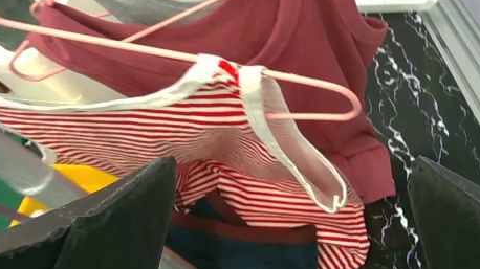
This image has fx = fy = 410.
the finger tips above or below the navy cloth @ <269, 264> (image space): above
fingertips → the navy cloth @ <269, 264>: 38.0 cm
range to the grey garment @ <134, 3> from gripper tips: 33.2 cm
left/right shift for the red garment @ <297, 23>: 0.6 cm to the right
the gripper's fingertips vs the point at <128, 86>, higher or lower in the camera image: lower
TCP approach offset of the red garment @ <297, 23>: 23.1 cm
